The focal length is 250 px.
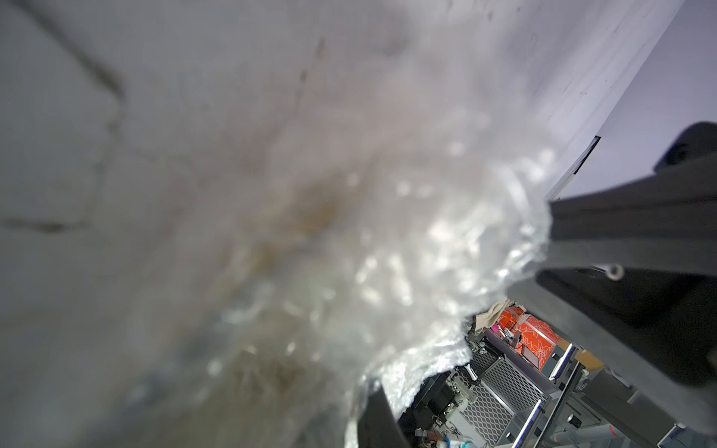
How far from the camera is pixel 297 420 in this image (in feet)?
0.211

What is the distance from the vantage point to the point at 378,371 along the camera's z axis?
0.078 meters

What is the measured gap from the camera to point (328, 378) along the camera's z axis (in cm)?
6.9
